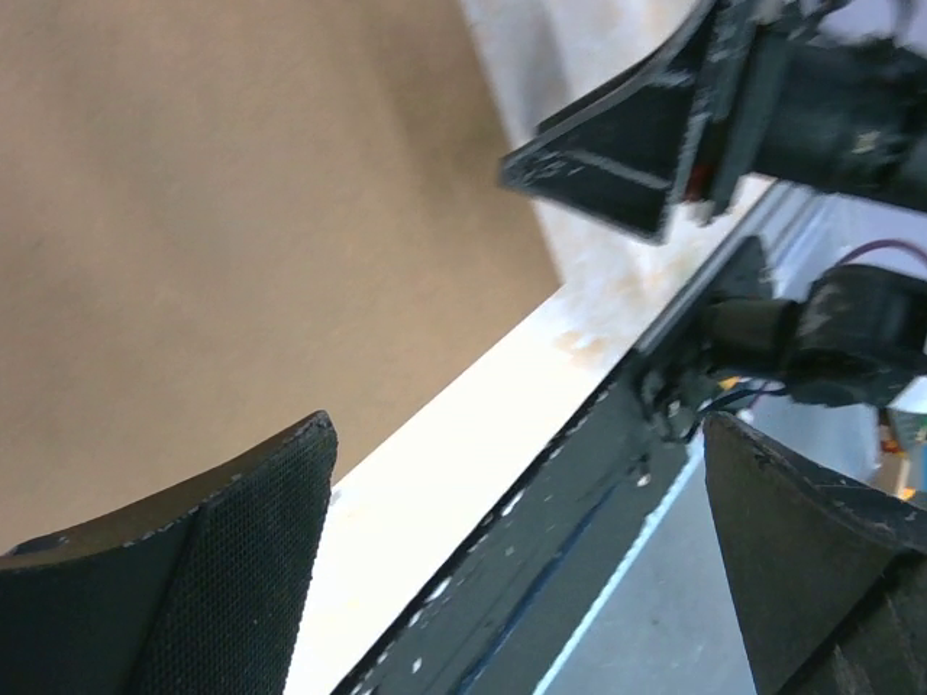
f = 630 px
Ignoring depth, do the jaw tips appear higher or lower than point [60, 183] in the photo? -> lower
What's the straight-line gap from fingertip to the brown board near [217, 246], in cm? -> 15.3cm
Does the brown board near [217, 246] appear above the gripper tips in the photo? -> yes
